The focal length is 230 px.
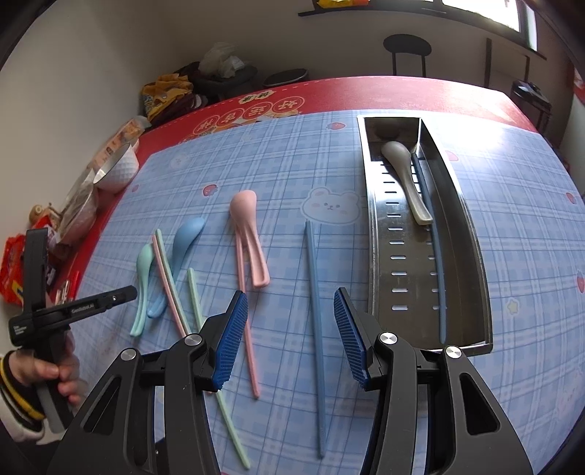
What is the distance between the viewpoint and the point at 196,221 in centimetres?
27.8

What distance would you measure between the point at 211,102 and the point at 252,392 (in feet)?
3.823

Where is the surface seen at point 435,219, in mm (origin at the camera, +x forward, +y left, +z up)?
(195, -150, 24)

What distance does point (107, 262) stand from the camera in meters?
0.323

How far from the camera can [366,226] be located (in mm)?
217

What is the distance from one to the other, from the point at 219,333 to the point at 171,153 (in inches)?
20.42

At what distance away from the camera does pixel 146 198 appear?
38.3cm

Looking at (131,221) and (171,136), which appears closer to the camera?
(131,221)

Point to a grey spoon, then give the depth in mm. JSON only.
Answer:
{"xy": [406, 175], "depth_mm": 222}

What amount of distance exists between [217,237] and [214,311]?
93mm

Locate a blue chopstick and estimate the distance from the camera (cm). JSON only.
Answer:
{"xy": [437, 256], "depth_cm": 17.5}

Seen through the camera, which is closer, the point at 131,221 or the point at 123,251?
the point at 123,251

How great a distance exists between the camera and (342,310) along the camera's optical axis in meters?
0.102

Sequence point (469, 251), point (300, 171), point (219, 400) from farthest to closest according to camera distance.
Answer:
point (300, 171), point (219, 400), point (469, 251)

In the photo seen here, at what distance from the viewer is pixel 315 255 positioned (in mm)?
214

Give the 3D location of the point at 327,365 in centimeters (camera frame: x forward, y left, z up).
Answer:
(16.1, -3.1, -10.0)

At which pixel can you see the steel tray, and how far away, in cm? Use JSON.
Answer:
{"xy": [461, 206], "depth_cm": 15.4}

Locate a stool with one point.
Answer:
[406, 48]

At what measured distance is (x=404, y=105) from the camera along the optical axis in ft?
1.046

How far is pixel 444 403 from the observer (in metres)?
0.044

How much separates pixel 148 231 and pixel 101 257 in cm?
15.7
